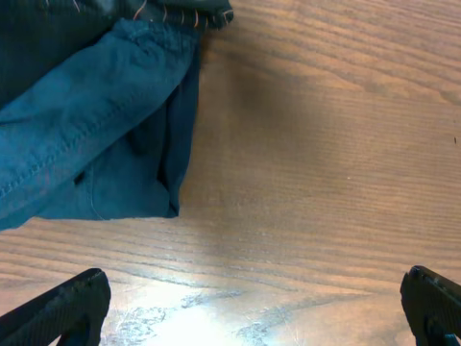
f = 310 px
Laterally, the navy garment seen at (x=76, y=155) lies away from the gripper tips by 10.1 centimetres left.
The navy garment seen at (x=76, y=155) lies ahead of the gripper tips, along the gripper axis, by 9.0 centimetres.
For the arm to point straight at the navy garment seen at (x=76, y=155), its up/down shift in the gripper's own frame is 0.5 centimetres up.
